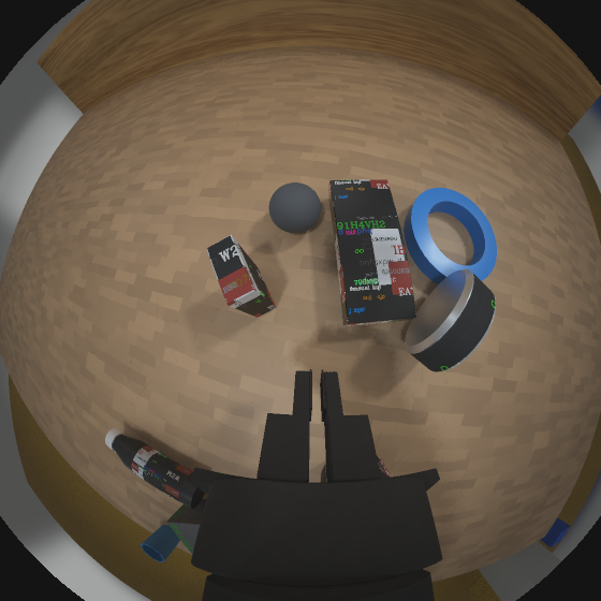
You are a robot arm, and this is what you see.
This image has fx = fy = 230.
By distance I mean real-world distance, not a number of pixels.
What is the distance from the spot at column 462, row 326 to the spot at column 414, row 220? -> 12.3 centimeters
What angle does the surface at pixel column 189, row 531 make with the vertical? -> 90 deg
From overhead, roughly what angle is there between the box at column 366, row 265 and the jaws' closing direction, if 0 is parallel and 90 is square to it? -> 84 deg
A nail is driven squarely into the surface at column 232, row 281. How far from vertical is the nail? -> 0 deg
